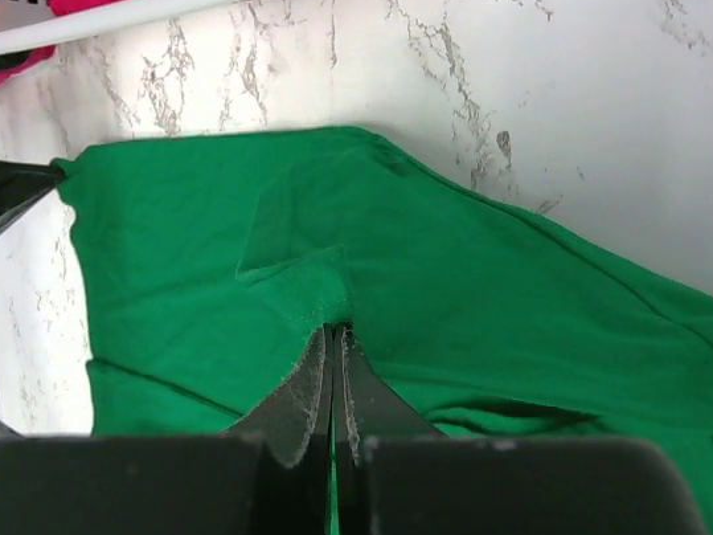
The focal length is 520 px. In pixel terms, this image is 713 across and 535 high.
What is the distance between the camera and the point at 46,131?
52.4 cm

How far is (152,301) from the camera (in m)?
0.461

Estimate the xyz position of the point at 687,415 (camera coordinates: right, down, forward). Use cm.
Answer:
(14.4, 6.4, 22.7)

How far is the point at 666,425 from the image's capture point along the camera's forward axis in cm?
23.2

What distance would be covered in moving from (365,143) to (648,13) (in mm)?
149

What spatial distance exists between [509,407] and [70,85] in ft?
1.585

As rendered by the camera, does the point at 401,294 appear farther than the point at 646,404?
Yes

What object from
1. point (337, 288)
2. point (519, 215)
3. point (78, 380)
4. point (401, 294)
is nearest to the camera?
point (337, 288)

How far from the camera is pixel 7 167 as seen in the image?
0.437m

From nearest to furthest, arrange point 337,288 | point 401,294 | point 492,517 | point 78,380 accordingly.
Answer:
1. point 492,517
2. point 337,288
3. point 401,294
4. point 78,380

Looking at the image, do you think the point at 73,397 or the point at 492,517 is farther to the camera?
the point at 73,397

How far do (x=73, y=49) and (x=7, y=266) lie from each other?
305 mm

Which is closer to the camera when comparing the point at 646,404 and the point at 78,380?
the point at 646,404

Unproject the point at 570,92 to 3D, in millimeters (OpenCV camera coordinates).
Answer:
(102, -84, 249)

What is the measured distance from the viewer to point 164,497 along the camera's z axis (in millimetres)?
31

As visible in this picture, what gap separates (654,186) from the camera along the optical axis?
0.775ft

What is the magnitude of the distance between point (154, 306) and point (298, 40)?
26.5cm

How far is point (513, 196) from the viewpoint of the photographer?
0.892 feet

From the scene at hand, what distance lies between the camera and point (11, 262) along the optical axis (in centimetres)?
62.1

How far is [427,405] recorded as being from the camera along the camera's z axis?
0.965ft

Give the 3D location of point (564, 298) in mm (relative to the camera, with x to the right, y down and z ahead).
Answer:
(102, 15, 255)

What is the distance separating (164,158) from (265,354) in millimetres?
183

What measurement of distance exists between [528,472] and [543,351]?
9.60 inches
